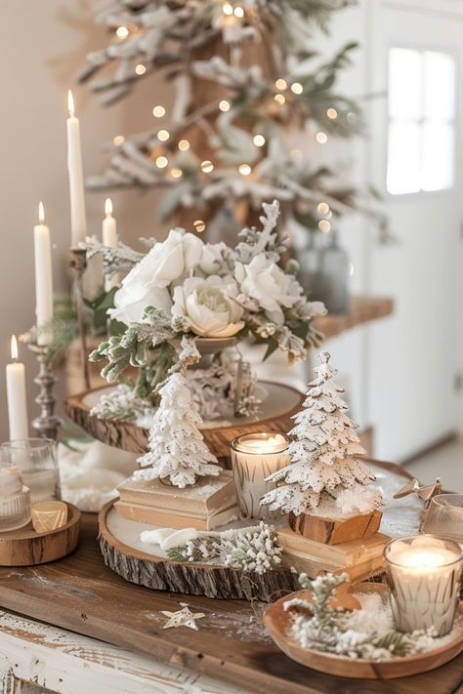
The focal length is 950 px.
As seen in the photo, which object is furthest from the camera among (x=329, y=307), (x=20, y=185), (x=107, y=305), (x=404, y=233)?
(x=404, y=233)

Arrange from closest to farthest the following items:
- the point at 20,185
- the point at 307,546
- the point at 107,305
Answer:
1. the point at 307,546
2. the point at 107,305
3. the point at 20,185

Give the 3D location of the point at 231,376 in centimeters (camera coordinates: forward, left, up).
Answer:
(137, 0, -4)

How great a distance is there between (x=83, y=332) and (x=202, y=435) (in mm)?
381

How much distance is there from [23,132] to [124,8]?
1.36 ft

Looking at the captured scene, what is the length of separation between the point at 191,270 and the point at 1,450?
14.0 inches

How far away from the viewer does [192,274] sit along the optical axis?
1.29m

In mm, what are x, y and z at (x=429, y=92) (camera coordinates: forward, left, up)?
(3930, -815, 1051)

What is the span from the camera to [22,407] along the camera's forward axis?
1.45m

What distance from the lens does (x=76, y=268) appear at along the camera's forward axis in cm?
145

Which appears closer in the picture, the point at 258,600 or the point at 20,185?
the point at 258,600

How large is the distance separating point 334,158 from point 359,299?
53 centimetres

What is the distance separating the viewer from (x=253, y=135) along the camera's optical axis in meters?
2.56

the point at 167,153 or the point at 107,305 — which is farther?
the point at 167,153

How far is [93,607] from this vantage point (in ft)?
3.61

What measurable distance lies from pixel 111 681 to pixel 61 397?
1396mm

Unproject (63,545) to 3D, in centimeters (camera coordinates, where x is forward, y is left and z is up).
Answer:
(124, 22, -26)

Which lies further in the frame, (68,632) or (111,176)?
(111,176)

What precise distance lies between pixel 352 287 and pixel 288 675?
278cm

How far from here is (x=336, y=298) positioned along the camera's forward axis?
2.78m

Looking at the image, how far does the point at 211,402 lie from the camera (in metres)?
1.34

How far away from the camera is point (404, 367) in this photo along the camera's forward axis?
402 cm

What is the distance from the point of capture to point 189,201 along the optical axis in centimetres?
240
